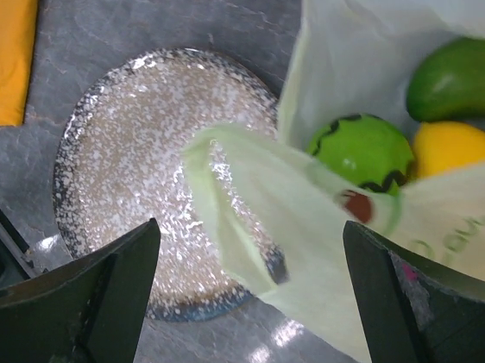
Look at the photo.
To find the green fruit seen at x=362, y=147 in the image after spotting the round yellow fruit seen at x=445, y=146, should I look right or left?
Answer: left
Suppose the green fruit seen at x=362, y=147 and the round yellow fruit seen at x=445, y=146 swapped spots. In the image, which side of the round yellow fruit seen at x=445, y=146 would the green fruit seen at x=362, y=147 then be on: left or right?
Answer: right
